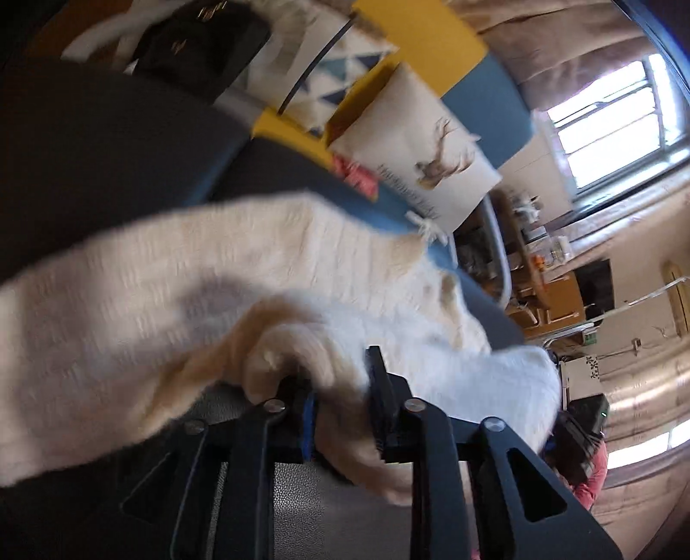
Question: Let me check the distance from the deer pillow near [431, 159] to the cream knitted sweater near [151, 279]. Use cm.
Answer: About 71.8 cm

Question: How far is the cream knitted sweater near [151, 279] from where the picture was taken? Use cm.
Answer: About 13.1 cm

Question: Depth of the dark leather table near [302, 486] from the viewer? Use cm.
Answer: About 15.2 cm

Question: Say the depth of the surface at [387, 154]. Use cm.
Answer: About 63.3 cm

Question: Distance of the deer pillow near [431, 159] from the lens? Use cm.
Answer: About 64.2 cm

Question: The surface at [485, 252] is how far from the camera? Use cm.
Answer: About 136.4 cm

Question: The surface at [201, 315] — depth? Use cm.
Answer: About 14.4 cm

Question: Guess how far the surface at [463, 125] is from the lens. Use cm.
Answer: About 66.7 cm

